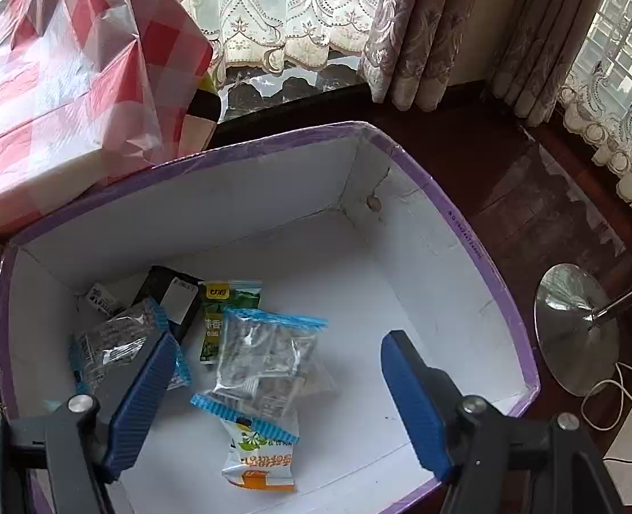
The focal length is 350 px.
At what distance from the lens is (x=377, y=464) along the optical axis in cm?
25.3

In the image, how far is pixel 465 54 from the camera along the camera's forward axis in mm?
1080

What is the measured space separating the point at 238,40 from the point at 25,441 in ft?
3.616

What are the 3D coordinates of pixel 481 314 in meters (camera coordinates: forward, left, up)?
(0.236, -0.122, -0.042)

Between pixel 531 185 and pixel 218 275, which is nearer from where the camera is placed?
pixel 218 275

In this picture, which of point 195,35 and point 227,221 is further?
point 195,35

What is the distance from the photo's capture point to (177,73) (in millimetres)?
415

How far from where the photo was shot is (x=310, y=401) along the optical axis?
0.893 feet

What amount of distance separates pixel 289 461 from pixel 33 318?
223mm

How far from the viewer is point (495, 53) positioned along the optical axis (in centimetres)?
117.1

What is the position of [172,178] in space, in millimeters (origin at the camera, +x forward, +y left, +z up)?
(235, 103, 57)

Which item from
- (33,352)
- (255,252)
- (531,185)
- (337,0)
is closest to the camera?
(33,352)

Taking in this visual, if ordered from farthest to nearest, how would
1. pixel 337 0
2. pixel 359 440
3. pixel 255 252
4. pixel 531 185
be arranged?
pixel 531 185, pixel 337 0, pixel 255 252, pixel 359 440

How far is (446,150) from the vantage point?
1.174m

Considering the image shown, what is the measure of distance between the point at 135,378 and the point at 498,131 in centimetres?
157.1

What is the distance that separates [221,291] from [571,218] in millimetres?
1412

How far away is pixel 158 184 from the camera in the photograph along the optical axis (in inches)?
9.09

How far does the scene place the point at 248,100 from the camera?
101.4 cm

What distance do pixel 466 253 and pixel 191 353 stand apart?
0.233 meters

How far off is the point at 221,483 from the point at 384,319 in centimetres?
20.5

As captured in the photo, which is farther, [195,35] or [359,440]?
[195,35]

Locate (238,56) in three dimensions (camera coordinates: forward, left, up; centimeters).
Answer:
(94.1, 22.6, 62.1)

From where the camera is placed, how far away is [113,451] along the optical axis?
0.060 m
